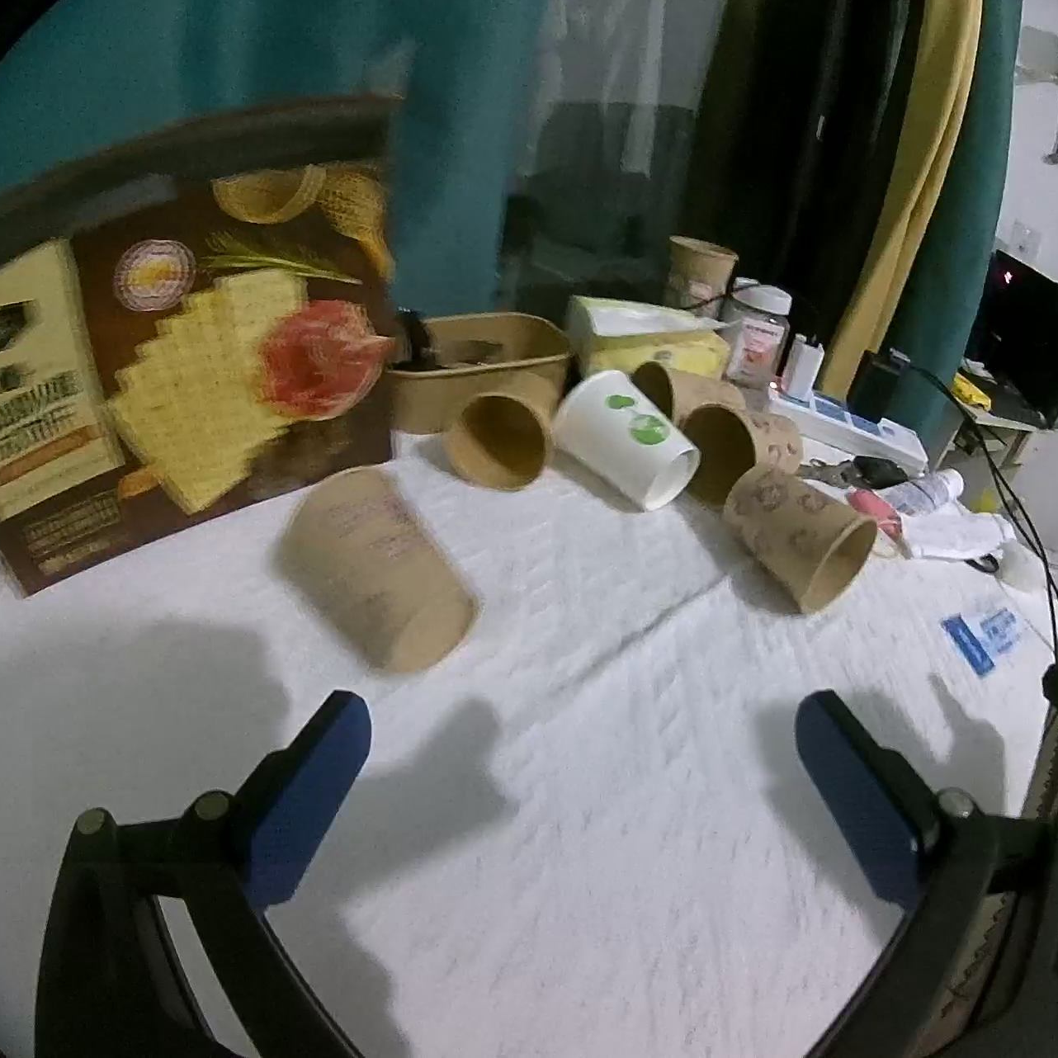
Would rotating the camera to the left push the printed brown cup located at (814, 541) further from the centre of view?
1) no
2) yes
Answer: 2)
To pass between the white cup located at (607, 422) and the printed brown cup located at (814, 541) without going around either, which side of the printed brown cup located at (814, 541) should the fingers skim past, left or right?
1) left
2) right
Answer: 1)
